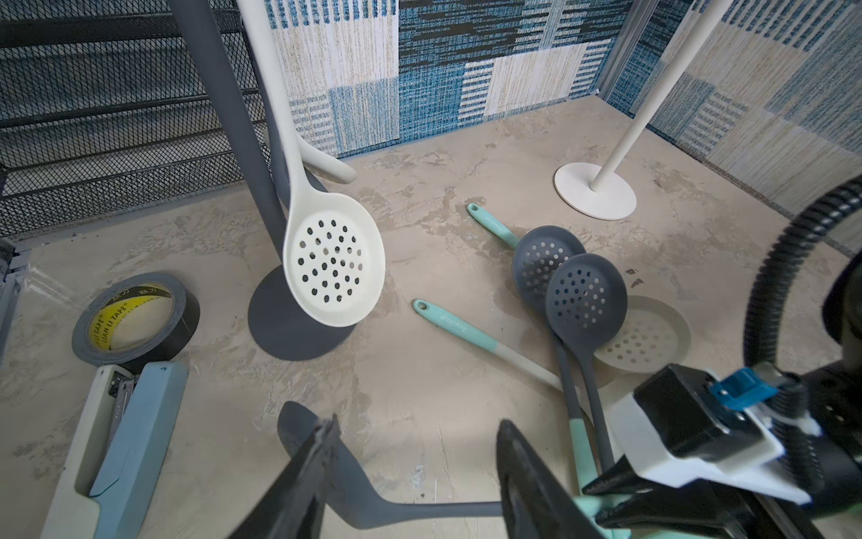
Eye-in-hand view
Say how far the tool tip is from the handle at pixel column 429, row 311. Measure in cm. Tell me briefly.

My estimate: 27.8 centimeters.

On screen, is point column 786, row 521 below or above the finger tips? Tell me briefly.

Point column 786, row 521 appears below the finger tips in the photo.

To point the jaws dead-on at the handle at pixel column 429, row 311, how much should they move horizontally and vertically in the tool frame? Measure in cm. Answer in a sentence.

It's 1.5 centimeters to the right and 13.1 centimeters down.

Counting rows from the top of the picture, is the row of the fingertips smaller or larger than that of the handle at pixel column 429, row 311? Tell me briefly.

The row number is larger for the fingertips.

